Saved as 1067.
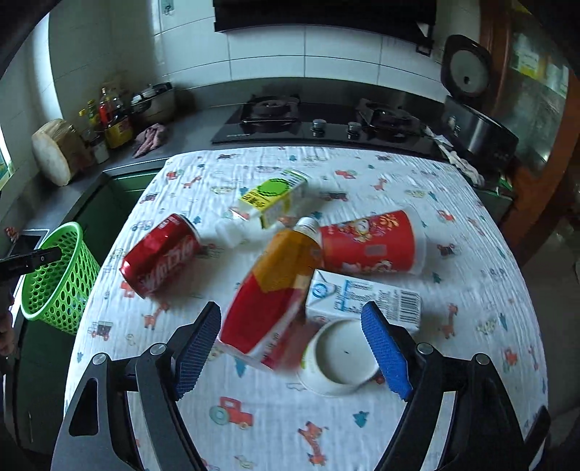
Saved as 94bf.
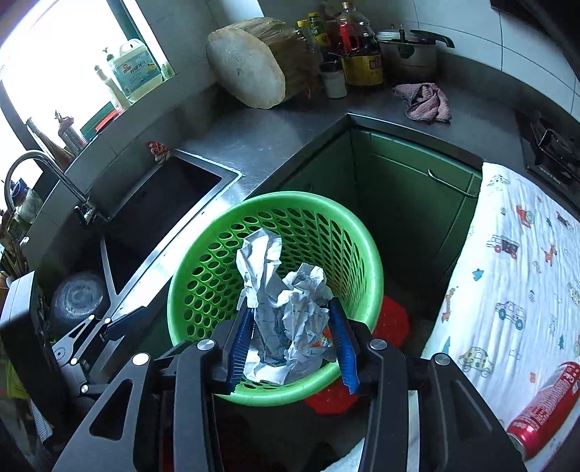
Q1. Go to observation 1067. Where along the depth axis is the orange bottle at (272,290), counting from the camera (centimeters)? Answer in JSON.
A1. {"value_cm": 19.4}

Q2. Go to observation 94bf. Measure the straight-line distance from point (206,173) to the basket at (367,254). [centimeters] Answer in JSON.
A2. {"value_cm": 41.2}

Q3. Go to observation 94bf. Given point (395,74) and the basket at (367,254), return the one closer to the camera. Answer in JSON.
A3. {"value": "basket at (367,254)"}

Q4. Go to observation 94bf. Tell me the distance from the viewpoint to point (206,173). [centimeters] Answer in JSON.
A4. {"value_cm": 47.4}

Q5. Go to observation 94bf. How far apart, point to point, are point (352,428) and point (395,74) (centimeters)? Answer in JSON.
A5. {"value_cm": 127.2}

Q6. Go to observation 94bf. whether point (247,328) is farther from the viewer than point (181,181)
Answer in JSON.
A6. {"value": false}

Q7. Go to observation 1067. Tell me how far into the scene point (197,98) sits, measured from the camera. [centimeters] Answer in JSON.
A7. {"value_cm": 81.8}

